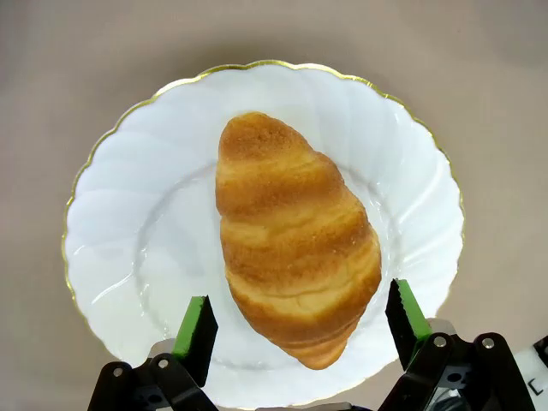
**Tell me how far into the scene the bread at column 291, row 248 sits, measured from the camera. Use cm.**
11.0 cm or so.

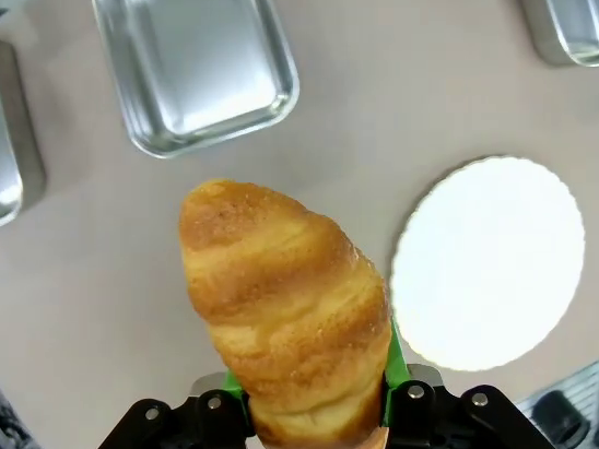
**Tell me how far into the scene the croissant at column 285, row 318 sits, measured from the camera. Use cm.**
10.1 cm or so.

